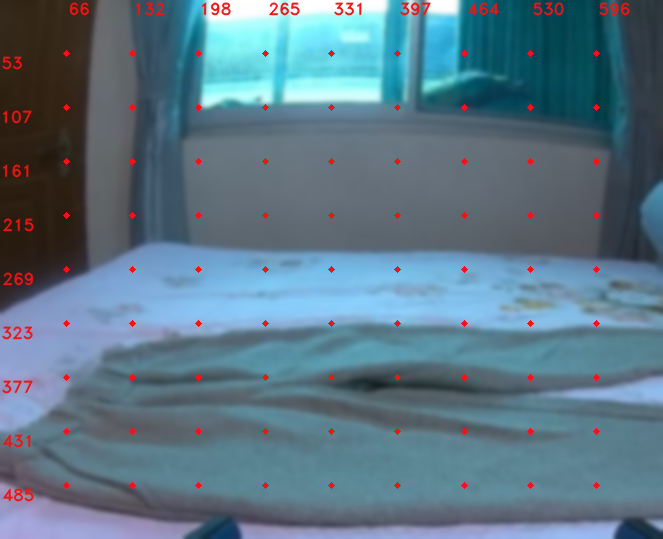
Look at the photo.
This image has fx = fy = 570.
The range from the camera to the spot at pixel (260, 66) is seven feet.
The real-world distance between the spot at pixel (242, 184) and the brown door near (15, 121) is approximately four feet.
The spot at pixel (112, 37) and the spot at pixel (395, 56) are four feet apart.
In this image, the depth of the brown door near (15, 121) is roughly seven feet.
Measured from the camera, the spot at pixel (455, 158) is seven feet away.
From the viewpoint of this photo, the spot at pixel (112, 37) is seven feet away.
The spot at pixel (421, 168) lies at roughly seven feet from the camera.
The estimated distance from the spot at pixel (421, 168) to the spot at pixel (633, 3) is three feet.
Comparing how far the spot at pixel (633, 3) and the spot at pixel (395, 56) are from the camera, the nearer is the spot at pixel (633, 3).
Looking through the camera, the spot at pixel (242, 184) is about seven feet away.
